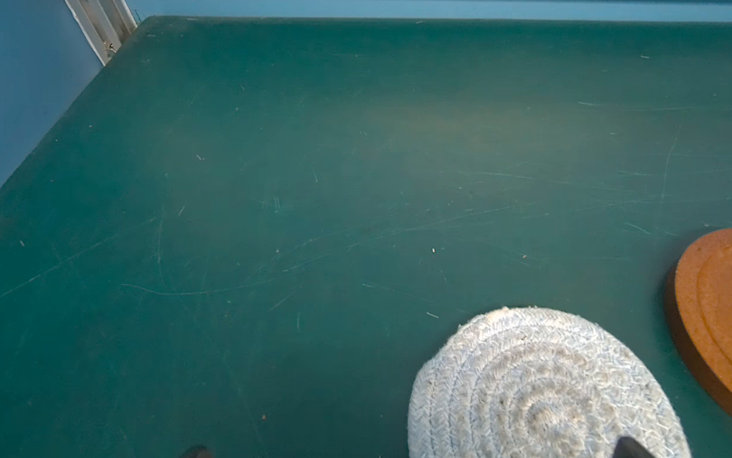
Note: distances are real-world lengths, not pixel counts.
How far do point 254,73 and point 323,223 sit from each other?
0.162m

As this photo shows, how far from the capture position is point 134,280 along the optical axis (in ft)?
0.704

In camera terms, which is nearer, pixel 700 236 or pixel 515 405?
pixel 515 405

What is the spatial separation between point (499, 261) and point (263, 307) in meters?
0.121

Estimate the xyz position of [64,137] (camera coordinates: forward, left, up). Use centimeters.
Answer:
(29.1, 20.0, 5.8)

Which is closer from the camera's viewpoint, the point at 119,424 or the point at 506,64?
the point at 119,424

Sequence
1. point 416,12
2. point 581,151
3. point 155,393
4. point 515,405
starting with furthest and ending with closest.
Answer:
point 416,12
point 581,151
point 155,393
point 515,405

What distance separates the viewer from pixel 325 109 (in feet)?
0.952

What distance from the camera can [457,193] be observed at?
232mm

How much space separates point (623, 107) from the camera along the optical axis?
270mm

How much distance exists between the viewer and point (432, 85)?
300 mm

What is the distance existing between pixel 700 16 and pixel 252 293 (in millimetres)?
449

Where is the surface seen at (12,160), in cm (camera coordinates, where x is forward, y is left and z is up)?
(31.0, 24.8, 4.6)

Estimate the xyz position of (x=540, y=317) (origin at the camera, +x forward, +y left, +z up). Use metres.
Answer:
(0.175, -0.081, -0.039)

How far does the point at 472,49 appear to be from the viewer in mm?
329

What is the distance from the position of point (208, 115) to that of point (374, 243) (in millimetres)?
163

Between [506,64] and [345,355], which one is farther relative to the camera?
[506,64]

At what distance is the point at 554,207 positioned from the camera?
0.219 metres

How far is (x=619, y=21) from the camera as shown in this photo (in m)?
0.346

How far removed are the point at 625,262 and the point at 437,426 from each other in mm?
129

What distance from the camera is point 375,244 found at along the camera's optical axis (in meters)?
0.214

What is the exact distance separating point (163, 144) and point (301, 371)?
0.597 feet

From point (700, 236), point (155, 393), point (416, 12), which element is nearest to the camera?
point (155, 393)
